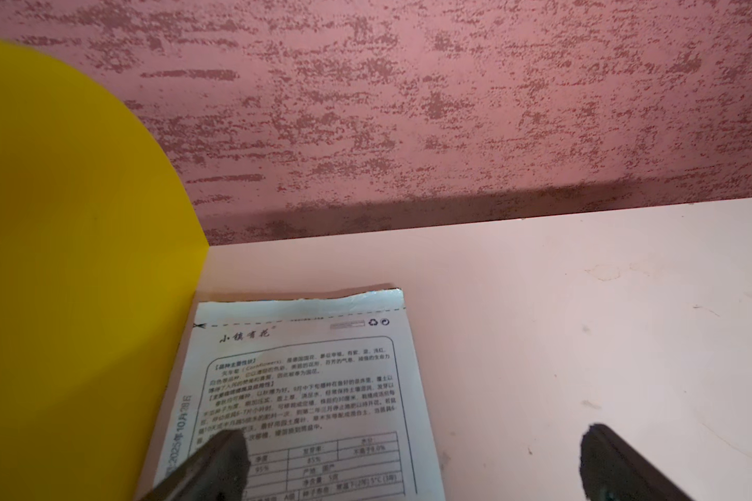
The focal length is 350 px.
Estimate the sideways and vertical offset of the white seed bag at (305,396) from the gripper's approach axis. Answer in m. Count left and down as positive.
0.045, 0.032
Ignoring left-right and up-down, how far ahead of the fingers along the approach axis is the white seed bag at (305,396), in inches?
1.7
